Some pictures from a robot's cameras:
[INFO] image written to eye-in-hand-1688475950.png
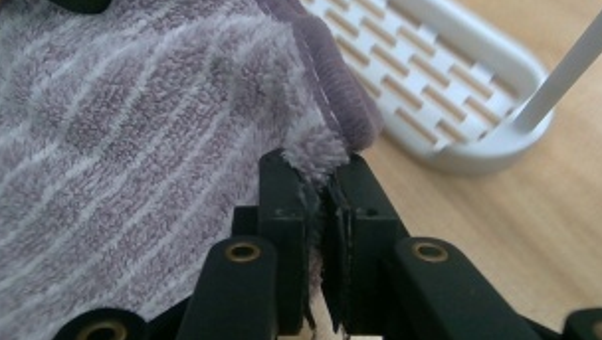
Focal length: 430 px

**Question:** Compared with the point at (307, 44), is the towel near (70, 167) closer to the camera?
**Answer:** no

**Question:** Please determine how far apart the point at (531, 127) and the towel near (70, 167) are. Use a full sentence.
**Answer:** The Euclidean distance from the point at (531, 127) to the towel near (70, 167) measures 168 mm.

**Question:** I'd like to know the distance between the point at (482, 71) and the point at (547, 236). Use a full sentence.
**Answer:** The distance from the point at (482, 71) to the point at (547, 236) is 76 mm.

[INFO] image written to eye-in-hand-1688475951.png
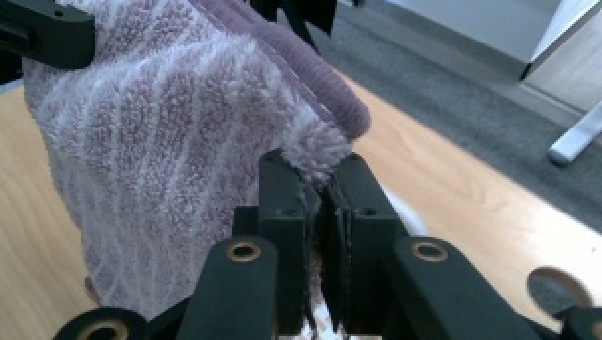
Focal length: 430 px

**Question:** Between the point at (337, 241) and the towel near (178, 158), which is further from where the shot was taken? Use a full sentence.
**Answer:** Between the towel near (178, 158) and the point at (337, 241), the one lying at greater depth is the towel near (178, 158).

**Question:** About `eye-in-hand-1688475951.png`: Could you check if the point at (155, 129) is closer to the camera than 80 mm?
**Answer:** no

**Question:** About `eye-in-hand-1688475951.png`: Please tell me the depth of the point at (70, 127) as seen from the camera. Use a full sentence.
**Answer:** From the look of it, the point at (70, 127) is 143 mm from the camera.

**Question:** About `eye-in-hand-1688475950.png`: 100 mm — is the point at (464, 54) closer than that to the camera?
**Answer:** no

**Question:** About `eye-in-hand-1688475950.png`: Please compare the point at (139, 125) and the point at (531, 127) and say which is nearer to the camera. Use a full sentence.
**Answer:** Of the point at (139, 125) and the point at (531, 127), the camera is closer to the point at (139, 125).

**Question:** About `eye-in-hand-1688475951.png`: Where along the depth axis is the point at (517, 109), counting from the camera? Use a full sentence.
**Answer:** The distance from the camera to the point at (517, 109) is 1546 mm.

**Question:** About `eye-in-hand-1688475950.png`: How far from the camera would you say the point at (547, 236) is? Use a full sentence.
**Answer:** The camera sees the point at (547, 236) at a depth of 166 mm.

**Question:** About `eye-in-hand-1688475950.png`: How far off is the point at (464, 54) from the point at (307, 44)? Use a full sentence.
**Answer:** The straight-line distance between the point at (307, 44) and the point at (464, 54) is 126 mm.

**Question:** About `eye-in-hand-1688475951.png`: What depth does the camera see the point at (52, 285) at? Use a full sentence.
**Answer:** Seen from the camera, the point at (52, 285) lies at a depth of 338 mm.

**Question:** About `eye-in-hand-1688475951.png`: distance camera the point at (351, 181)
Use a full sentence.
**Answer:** The point at (351, 181) appears at a camera distance of 91 mm.

